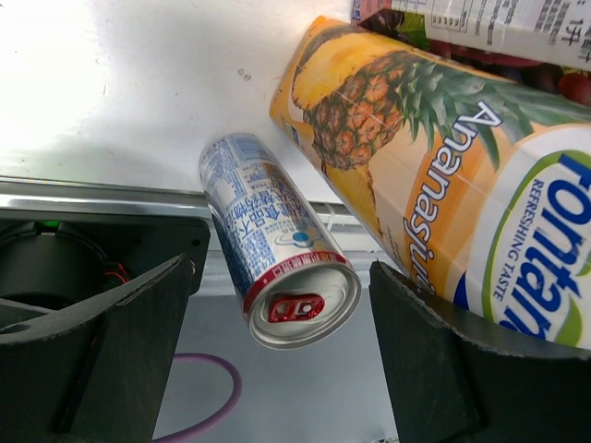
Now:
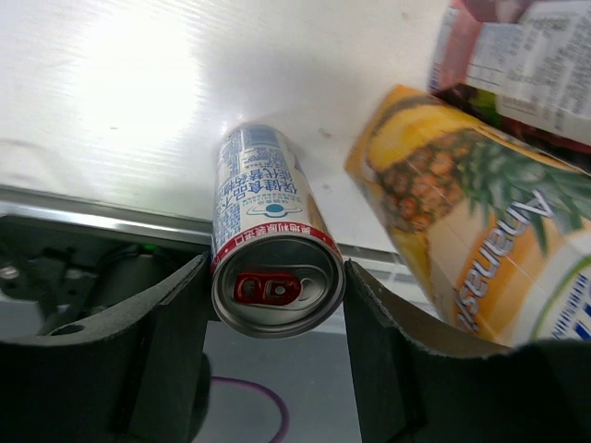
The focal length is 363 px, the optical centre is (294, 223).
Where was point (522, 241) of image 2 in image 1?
[471, 155]
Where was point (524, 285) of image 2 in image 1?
[479, 201]
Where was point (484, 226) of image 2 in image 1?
[429, 147]
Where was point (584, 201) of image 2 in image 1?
[530, 106]
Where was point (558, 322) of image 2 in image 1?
[517, 233]
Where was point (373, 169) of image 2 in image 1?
[301, 108]
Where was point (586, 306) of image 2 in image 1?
[544, 211]
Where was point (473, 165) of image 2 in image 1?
[411, 86]
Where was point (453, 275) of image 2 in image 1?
[402, 204]
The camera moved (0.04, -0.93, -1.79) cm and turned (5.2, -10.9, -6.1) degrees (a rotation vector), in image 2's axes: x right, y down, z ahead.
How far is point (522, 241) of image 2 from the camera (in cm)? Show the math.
In image 1: (471, 155)
Lens distortion: small
Corrected for the turn = (471, 155) rotated by (-5.2, 10.9, 6.1) degrees = (569, 208)
Parallax in x = 569 - 522 = 47 px
Pixels from centre = 569 - 294 = 275 px
Depth = (focal length · move right - pixels from centre · move ahead) / parallax = (363 · 0.04 - 275 · (-1.79)) / 47 = (14.52 - (-492.25)) / 47 = 506.77 / 47 = 10.8 cm
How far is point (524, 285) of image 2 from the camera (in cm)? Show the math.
In image 1: (479, 201)
Lens distortion: small
Corrected for the turn = (479, 201) rotated by (-5.2, 10.9, 6.1) degrees = (577, 260)
Parallax in x = 577 - 524 = 53 px
Pixels from centre = 577 - 294 = 283 px
Depth = (focal length · move right - pixels from centre · move ahead) / parallax = (363 · 0.04 - 283 · (-1.79)) / 53 = (14.52 - (-506.57)) / 53 = 521.09 / 53 = 9.8 cm
